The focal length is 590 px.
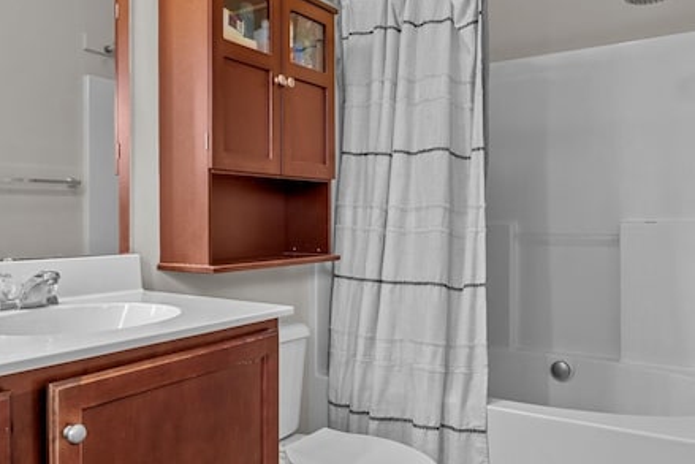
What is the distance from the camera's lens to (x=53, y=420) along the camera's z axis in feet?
2.88

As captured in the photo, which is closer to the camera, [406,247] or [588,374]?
[406,247]

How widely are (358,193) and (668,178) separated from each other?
1355mm

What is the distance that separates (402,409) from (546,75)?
1705 mm

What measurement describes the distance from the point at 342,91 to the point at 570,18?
4.14 feet

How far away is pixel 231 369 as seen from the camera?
120 centimetres

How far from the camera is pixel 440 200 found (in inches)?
79.1

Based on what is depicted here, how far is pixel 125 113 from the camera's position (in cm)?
169

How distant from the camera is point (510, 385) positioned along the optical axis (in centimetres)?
283

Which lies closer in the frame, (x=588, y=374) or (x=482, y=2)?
(x=482, y=2)

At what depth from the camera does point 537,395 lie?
109 inches

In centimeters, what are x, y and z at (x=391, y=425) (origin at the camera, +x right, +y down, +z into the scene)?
(15, 68, 210)

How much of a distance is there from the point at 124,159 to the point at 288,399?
91cm

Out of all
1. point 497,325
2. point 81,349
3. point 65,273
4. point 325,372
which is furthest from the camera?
point 497,325

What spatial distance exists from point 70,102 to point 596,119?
2.21m

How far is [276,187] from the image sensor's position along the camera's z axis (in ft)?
7.08

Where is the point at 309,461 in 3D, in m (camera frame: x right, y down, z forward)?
(-0.11, 0.65, 1.67)

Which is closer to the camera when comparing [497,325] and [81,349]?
[81,349]

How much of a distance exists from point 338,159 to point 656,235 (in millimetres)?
1382

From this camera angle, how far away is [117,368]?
38.9 inches

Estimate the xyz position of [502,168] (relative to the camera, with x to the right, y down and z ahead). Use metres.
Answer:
(0.75, -0.31, 2.95)

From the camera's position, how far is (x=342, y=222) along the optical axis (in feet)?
7.34

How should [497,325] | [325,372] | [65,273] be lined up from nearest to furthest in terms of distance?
[65,273], [325,372], [497,325]
